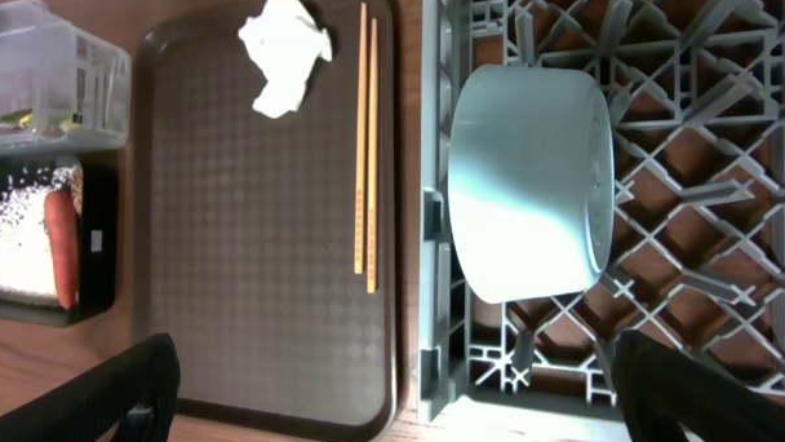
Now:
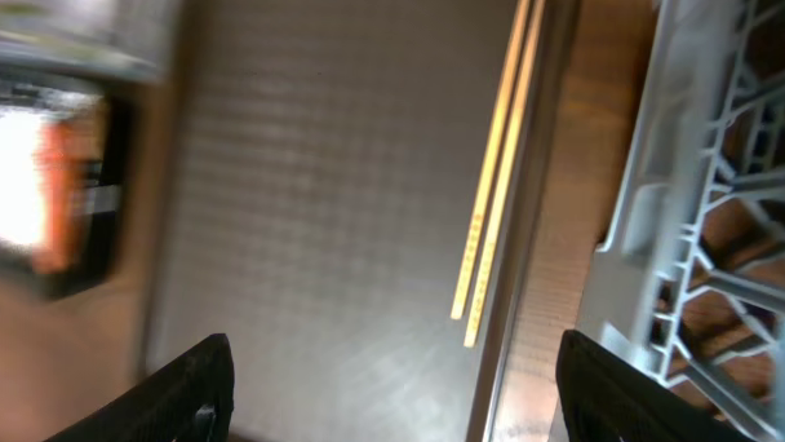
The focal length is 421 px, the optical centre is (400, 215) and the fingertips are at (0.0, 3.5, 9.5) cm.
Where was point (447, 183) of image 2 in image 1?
[336, 174]
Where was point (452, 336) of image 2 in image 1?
[358, 288]
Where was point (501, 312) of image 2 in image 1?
[389, 261]
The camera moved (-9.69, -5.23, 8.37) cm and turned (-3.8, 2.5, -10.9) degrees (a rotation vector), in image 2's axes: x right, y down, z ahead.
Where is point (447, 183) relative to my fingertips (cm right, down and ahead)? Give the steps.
Same point in image 1: (336, 174)
Lens distortion: small
Without the rotation = (336, 174) rotated by (3.8, -2.5, 10.9) degrees = (328, 132)
Disparity in x = 328 - 447 = -119 px
Pixels from centre = 328 - 400 = -72 px
Depth = (focal length × move right - pixels from centre × move ahead) / disparity = (421 × (-9.69) - (-72) × 8.37) / (-119) = (-4079.49 - (-602.64)) / (-119) = -3476.85 / (-119) = 29.2 cm
Right of the camera = (x - centre x) × depth / focal length = (447 - 400) × 29.2 / 421 = 3.3 cm
Down from the camera = (y - centre y) × depth / focal length = (183 - 215) × 29.2 / 421 = -2.2 cm
Offset = (right, down, depth) - fingertips = (3.3, -2.2, 29.2) - (0.0, 3.5, 9.5) = (3.3, -5.7, 19.7) cm
If I closed now, would that point be between the fingertips? no
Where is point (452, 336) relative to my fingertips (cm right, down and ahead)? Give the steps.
Same point in image 1: (358, 288)
Lens distortion: small
Without the rotation = (358, 288) rotated by (3.8, -2.5, 10.9) degrees = (329, 249)
Disparity in x = 329 - 452 = -123 px
Pixels from centre = 329 - 400 = -71 px
Depth = (focal length × move right - pixels from centre × move ahead) / disparity = (421 × (-9.69) - (-71) × 8.37) / (-123) = (-4079.49 - (-594.27)) / (-123) = -3485.22 / (-123) = 28.3 cm
Right of the camera = (x - centre x) × depth / focal length = (452 - 400) × 28.3 / 421 = 3.5 cm
Down from the camera = (y - centre y) × depth / focal length = (336 - 215) × 28.3 / 421 = 8.1 cm
Offset = (right, down, depth) - fingertips = (3.5, 8.1, 28.3) - (0.0, 3.5, 9.5) = (3.5, 4.6, 18.8) cm
If I closed now, would that point be between the fingertips? no
